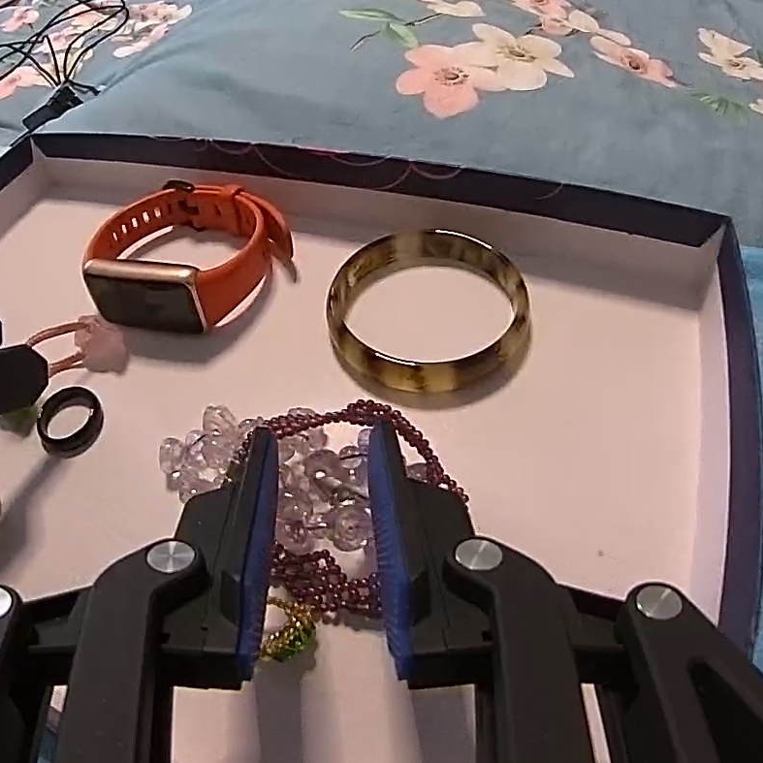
How much jaw opening does the orange watch at (135, 295) require?
About 3 inches across.
